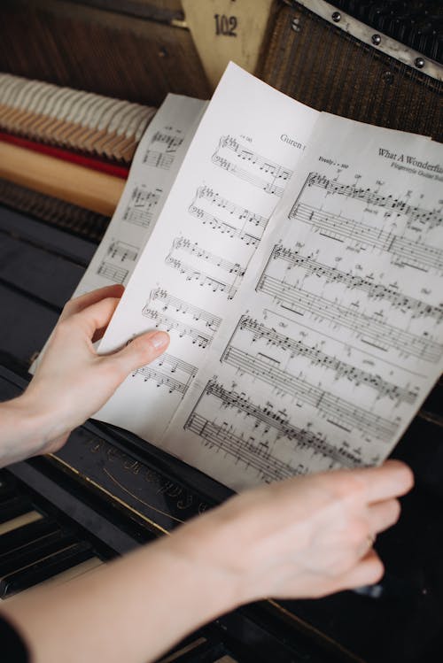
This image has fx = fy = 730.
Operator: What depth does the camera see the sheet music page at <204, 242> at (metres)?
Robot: 0.534 meters.
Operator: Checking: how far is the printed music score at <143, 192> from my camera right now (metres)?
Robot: 0.617 meters.
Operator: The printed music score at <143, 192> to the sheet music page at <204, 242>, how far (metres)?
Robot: 0.111 meters.
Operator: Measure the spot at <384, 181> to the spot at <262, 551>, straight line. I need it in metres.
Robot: 0.267 meters.
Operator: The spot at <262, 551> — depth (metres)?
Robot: 0.382 meters.
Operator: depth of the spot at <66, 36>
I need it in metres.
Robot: 0.727 meters.
